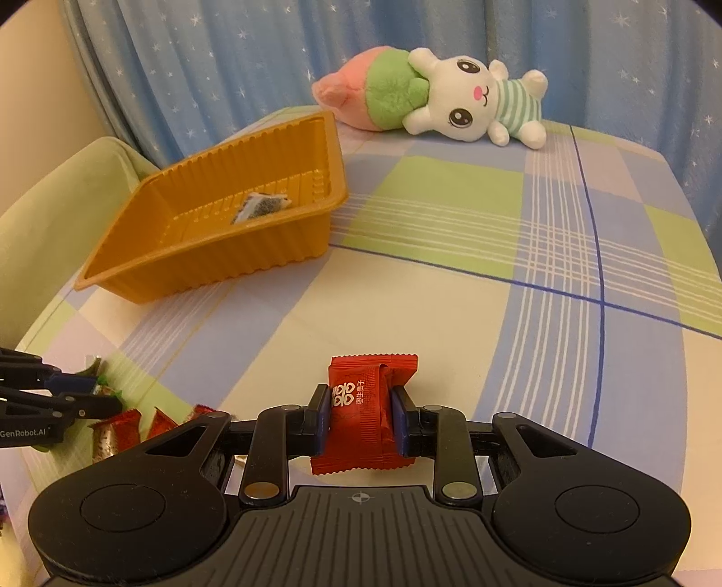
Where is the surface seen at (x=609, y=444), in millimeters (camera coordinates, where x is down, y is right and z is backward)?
(74, 141, -142)

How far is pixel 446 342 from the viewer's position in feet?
0.69

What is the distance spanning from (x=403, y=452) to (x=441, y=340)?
0.408 ft

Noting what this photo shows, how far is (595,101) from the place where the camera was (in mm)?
395

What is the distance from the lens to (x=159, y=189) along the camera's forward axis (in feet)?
1.22

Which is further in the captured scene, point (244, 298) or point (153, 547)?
point (244, 298)

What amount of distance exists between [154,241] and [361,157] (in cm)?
28.3

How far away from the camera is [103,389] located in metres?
0.21

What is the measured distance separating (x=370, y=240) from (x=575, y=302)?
175 mm

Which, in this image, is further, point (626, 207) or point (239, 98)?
point (239, 98)

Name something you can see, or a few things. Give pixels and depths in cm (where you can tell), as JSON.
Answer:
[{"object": "plush rabbit", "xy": [479, 100], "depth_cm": 33.8}, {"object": "pastel checked cloth", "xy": [451, 294], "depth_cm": 23.4}, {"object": "green cushion", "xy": [50, 199]}, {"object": "red candy packet", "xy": [367, 413], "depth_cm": 12.9}, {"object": "starred blue curtain", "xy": [226, 54], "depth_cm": 65.9}]

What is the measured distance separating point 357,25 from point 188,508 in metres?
0.78

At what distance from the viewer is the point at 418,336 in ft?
0.71

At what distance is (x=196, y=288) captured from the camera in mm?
294

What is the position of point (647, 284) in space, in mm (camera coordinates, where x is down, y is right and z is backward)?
(-23, 233, -200)

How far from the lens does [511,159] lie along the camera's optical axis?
0.35 metres

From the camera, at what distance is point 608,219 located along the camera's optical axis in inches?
10.04

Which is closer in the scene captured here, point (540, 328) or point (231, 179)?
point (540, 328)
